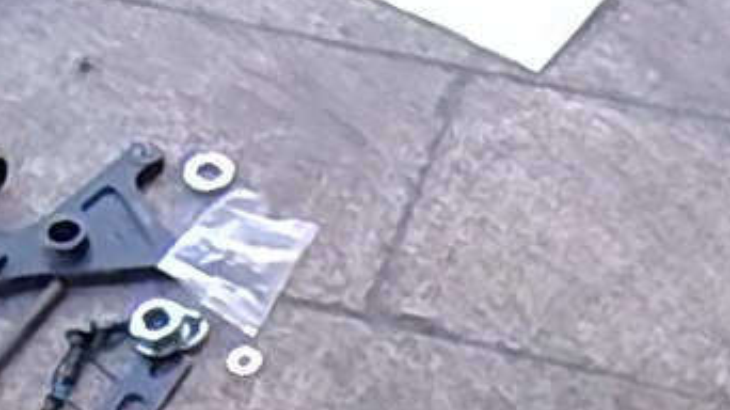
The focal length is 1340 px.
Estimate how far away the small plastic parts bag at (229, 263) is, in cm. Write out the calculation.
Edges: (263, 200), (197, 305)
Real size ~ 6.3 cm
Apparent size = sqrt((263 - 197)**2 + (305 - 200)**2) = 124 px
Depth = focal length * real size / apparent size = 1340 * 6.3 / 124 = 68.1 cm
